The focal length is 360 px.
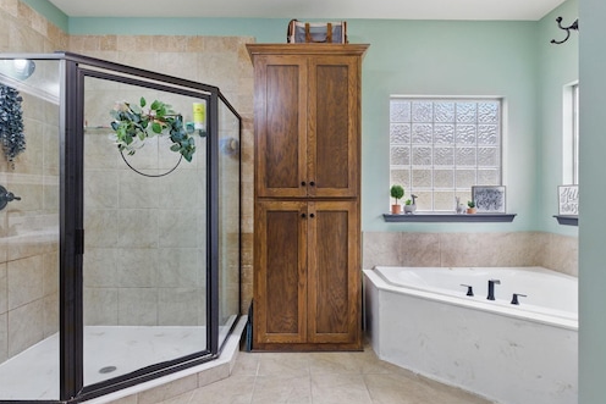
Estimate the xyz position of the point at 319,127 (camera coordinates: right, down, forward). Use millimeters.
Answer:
(113, -514, 2472)

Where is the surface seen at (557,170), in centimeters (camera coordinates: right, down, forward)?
(199, -25, 281)

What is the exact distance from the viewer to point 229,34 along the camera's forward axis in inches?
115

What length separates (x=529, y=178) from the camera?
2997mm

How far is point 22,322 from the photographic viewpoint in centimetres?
220

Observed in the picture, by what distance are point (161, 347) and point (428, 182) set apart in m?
2.38

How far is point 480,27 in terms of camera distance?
9.71 ft

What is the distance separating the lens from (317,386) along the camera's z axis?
205 centimetres

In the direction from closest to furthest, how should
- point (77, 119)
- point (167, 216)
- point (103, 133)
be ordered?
point (77, 119)
point (103, 133)
point (167, 216)

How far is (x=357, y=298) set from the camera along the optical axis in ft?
8.16

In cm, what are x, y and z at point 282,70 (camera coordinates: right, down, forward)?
(-14, -91, 247)

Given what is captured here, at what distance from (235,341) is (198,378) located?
1.32 ft

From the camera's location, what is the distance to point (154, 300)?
262cm

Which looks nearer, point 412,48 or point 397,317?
point 397,317

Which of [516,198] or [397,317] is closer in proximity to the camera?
[397,317]

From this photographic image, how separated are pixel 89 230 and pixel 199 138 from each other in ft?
2.72

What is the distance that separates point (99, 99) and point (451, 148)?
2630mm

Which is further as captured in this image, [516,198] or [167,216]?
[516,198]

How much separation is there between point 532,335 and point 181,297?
2.12 metres

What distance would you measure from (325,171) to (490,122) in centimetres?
162

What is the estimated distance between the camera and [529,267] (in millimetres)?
2925

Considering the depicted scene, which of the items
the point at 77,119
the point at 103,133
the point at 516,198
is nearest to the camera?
the point at 77,119

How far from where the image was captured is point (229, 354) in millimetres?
2227
